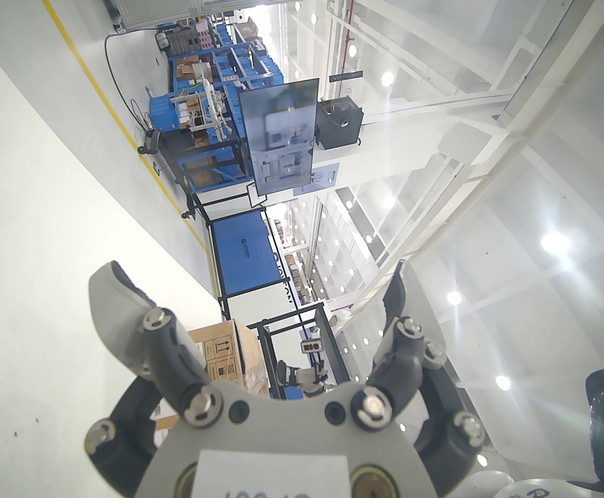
[INFO] depth at the surface at x=247, y=312 (feet): 11.1
[INFO] depth to the surface at x=61, y=151 (feet): 1.0
[INFO] the surface at x=353, y=85 distance to camera (feet): 15.2
[INFO] the surface at x=102, y=107 depth (feet): 5.1
